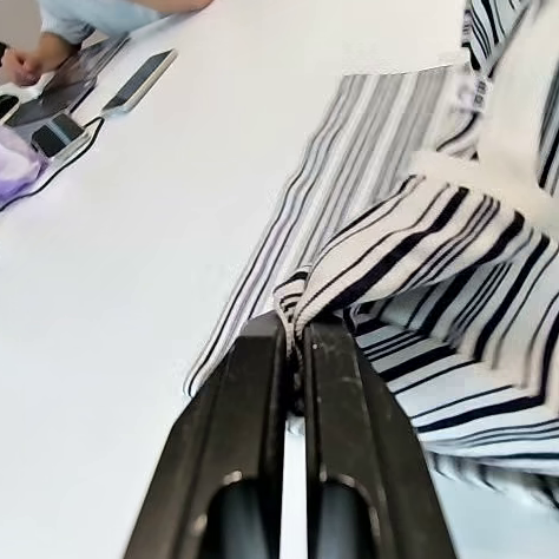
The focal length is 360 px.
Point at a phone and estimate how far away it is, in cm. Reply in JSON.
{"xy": [122, 97], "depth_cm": 61.9}
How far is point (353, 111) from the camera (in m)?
0.34
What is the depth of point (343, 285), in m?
0.09
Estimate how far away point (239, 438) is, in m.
0.06
